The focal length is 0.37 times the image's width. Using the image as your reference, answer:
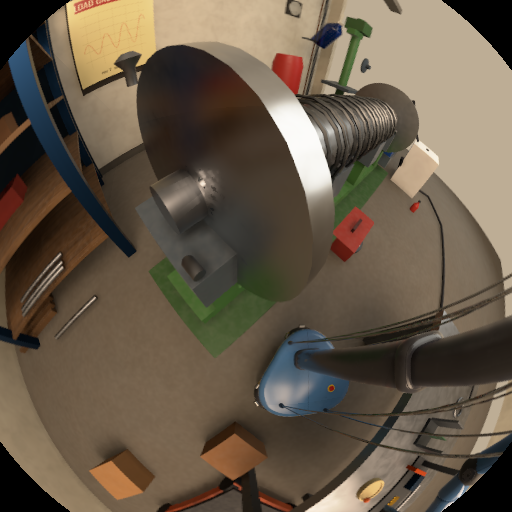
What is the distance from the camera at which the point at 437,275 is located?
1.63m

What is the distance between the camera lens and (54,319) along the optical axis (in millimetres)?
1043

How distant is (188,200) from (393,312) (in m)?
1.85

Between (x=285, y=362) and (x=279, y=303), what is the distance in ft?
1.63

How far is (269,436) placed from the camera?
904 millimetres

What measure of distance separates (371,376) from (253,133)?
0.55 m

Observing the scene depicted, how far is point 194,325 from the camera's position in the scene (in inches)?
42.83

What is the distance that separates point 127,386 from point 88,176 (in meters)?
2.12

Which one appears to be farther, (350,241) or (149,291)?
(350,241)

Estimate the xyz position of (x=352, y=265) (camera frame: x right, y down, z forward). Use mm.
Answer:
(879, 87, 1583)

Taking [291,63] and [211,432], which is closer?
[211,432]

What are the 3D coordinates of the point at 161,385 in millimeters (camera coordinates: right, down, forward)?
(-669, 916, 1014)

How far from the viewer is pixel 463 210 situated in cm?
260.4

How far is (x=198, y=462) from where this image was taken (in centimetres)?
73.9

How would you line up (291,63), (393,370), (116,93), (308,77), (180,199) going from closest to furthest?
(393,370) → (180,199) → (116,93) → (291,63) → (308,77)

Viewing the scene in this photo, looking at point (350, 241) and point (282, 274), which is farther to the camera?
point (350, 241)

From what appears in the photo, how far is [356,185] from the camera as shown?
71.93 inches

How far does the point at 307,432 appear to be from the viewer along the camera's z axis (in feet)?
3.02

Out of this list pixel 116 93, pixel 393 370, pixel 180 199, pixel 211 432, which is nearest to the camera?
pixel 393 370

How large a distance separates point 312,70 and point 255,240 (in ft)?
17.25

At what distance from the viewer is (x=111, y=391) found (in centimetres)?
90.3

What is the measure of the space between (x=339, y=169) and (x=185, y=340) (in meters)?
1.40

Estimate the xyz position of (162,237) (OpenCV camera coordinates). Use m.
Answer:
(-0.318, -0.063, 0.593)
